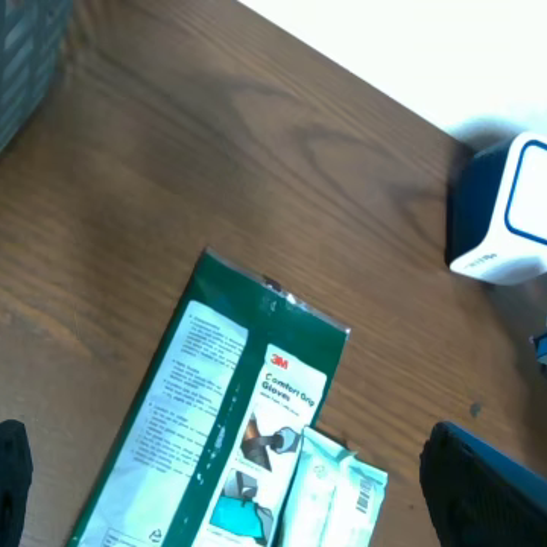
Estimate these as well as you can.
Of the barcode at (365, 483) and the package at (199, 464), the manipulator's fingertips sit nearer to the package.
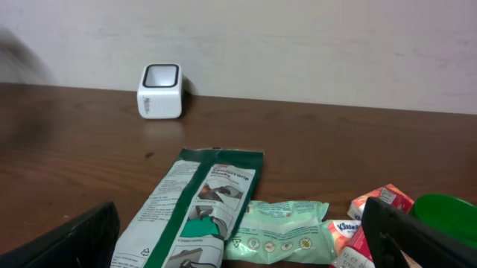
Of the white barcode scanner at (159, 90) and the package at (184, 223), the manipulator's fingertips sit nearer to the package.
